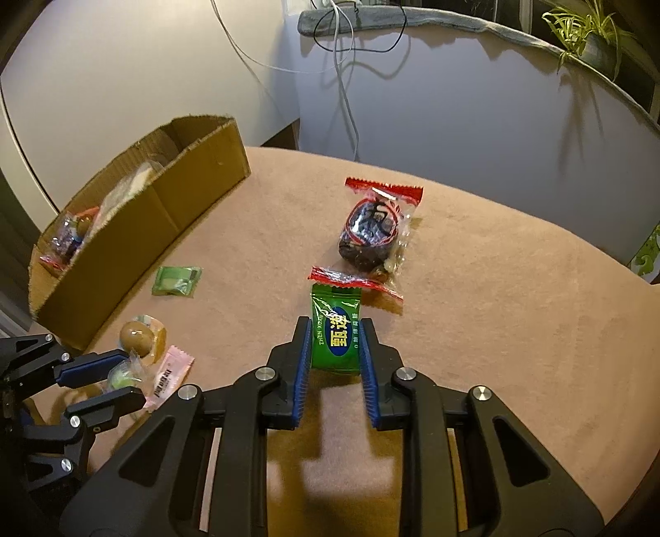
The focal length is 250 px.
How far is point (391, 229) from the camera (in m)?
0.143
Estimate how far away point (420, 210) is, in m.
0.189
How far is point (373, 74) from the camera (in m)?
0.467
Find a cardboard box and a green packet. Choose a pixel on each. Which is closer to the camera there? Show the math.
Cardboard box: at (202, 148), depth ≈ 17.6 cm
Green packet: at (335, 306), depth ≈ 12.0 cm
Depths: 12.0 < 17.6
Answer: green packet
